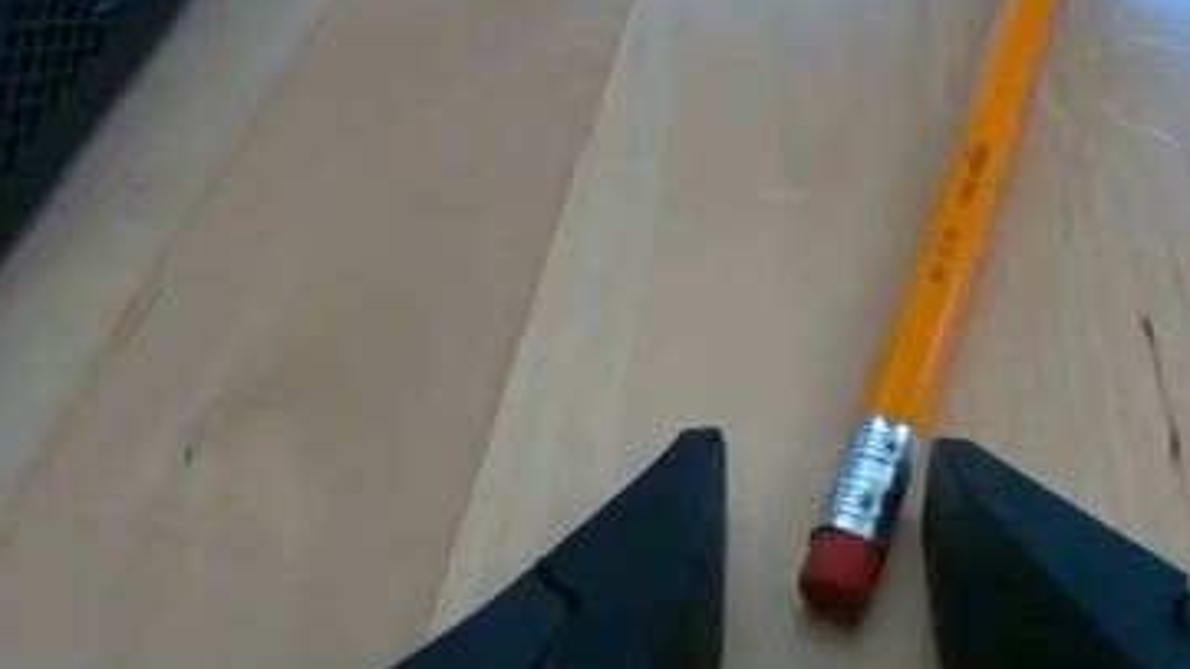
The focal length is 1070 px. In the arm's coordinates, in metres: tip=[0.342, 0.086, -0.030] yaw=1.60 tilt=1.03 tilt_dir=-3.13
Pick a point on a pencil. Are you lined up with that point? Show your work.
Pencil: at (848, 545)
Where the gripper would land if lowered vertically: (814, 493)
Offset right in the image ≈ 0.002 m
Offset up in the image ≈ -0.012 m
Image right, in the arm's axes = (cos(yaw), sin(yaw)) = (cos(1.60), sin(1.60)) = (-0.029, 1.000)
Image up, in the arm's axes = (-sin(yaw), cos(yaw)) = (-1.000, -0.029)
Move = offset right · image right + offset up · image up = 0.002 · (-0.029, 1.000) + (-0.012) · (-1.000, -0.029) = (0.012, 0.002) m
New position = tip + move = (0.342, 0.086) + (0.012, 0.002) = (0.354, 0.088) m
Distance to move = √(0.012² + 0.002²) = 0.012 m
Lined up (within 0.02 m)? 0.012 < 0.02, so yes
